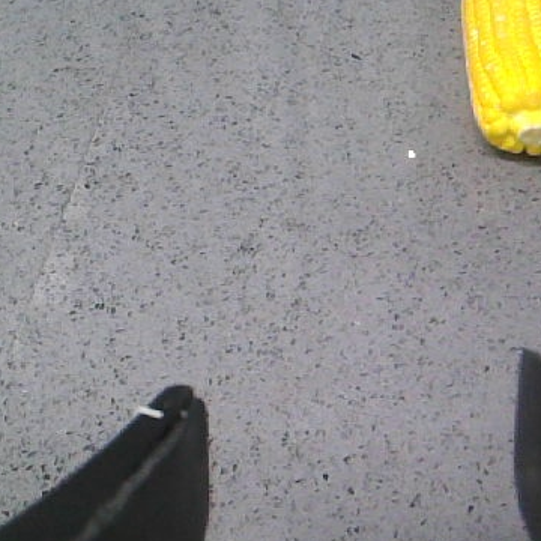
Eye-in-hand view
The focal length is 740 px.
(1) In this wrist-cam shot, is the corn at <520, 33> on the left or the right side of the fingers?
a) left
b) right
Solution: b
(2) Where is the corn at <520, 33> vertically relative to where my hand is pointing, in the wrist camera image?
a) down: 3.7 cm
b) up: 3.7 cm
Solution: b
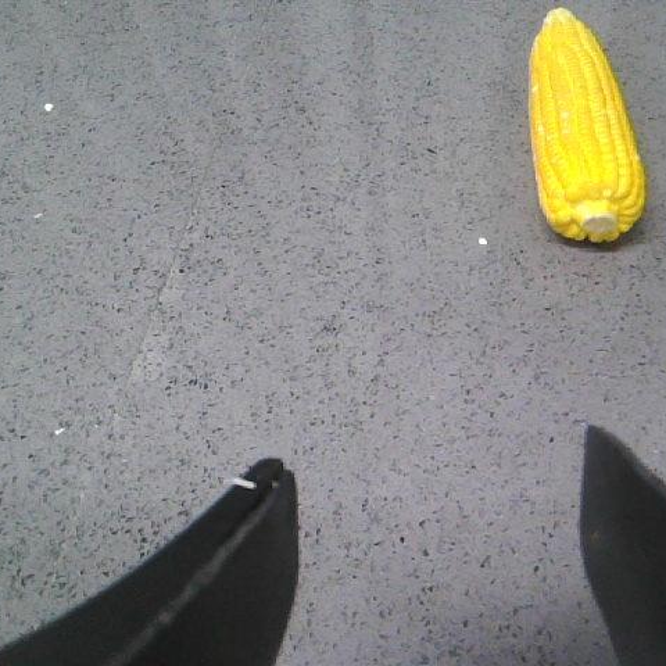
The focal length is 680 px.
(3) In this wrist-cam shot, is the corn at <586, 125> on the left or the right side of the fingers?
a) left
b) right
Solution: b
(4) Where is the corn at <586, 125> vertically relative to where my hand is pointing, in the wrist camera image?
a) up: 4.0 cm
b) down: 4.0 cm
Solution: a
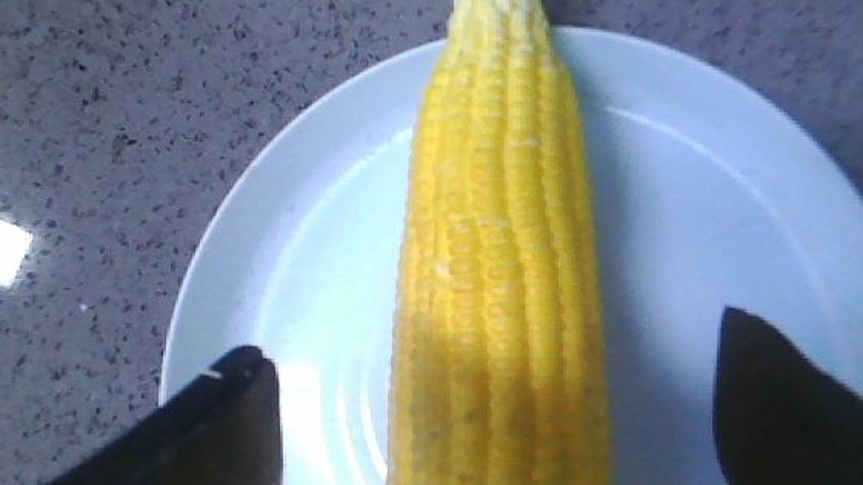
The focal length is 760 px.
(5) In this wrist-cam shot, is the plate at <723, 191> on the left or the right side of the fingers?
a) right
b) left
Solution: a
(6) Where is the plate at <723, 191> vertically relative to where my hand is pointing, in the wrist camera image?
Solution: Up: 0.1 cm.
